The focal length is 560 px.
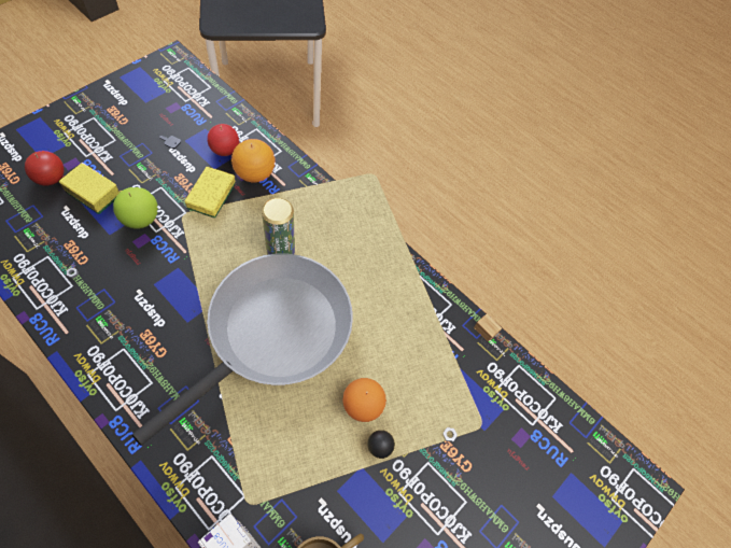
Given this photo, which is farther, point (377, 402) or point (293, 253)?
point (293, 253)

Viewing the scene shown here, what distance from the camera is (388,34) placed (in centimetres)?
267.5

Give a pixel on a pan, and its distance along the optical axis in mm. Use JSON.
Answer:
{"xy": [269, 327], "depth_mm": 958}

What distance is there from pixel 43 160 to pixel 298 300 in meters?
0.54

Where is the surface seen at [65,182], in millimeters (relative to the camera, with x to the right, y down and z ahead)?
(-558, -170, 1027)

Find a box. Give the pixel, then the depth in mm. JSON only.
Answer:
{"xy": [229, 545], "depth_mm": 637}

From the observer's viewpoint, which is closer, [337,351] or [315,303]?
[337,351]

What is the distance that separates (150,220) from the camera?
1006 mm

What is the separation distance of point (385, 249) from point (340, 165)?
127.2cm

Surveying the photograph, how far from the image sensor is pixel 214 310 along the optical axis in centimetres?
92.9

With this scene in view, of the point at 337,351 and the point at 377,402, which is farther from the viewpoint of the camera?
the point at 337,351

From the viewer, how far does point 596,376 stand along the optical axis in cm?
191.8

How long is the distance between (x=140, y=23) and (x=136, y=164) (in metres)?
1.83

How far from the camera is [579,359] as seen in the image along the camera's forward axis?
76.53 inches

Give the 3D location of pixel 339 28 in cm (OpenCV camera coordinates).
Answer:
(-12.4, -117.4, 266.6)

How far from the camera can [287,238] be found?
3.151 ft

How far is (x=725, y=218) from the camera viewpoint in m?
2.31

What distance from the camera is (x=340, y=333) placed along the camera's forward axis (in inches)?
37.26

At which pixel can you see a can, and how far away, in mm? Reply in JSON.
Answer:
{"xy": [279, 226], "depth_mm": 918}

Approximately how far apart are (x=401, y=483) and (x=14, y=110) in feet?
7.40

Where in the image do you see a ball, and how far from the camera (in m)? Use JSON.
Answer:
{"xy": [381, 444], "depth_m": 0.842}
